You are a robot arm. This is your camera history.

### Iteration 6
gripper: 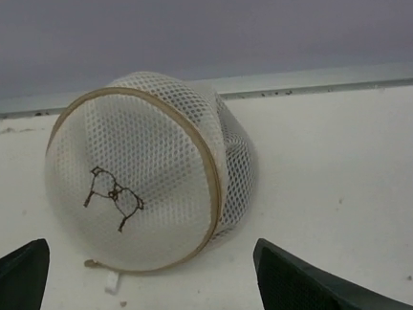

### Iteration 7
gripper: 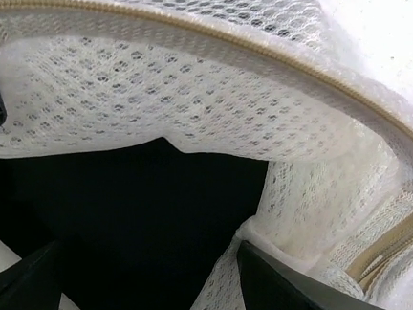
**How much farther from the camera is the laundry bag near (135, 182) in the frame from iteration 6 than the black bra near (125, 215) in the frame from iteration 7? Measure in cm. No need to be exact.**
14 cm


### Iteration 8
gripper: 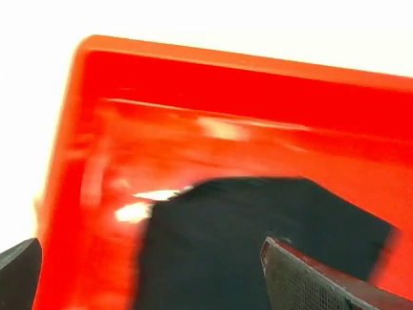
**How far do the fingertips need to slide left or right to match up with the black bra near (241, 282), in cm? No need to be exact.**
right 7 cm

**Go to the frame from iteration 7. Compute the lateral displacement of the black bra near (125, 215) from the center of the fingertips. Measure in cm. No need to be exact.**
left 1 cm

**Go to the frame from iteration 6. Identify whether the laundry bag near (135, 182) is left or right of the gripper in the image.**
left

